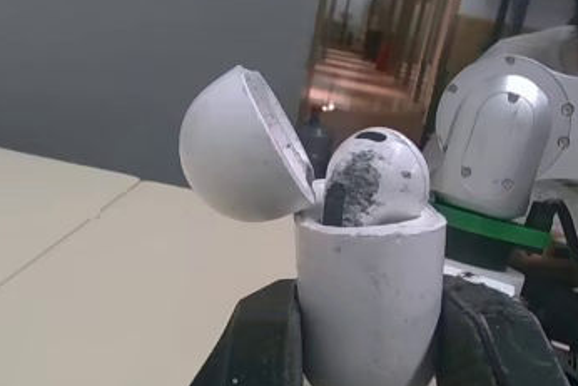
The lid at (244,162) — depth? 0.085 m
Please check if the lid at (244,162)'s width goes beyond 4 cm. no
